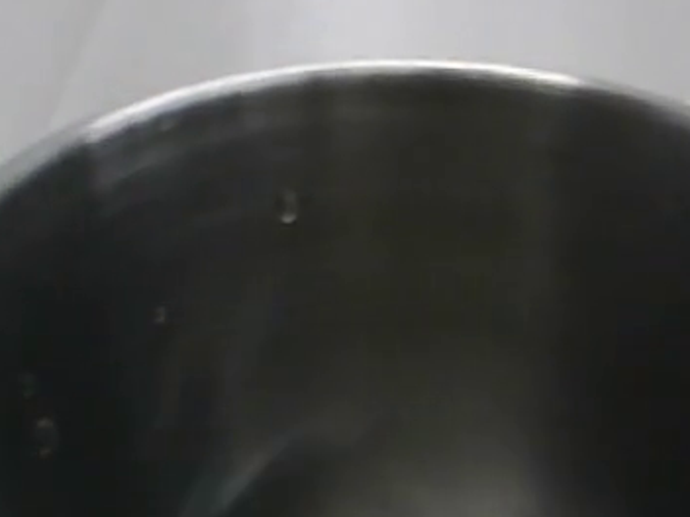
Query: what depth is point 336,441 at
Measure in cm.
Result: 14.2
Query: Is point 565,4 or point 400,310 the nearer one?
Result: point 400,310
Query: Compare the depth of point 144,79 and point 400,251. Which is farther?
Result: point 144,79
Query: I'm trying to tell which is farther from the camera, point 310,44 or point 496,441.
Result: point 310,44
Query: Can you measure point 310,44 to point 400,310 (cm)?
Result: 10.7
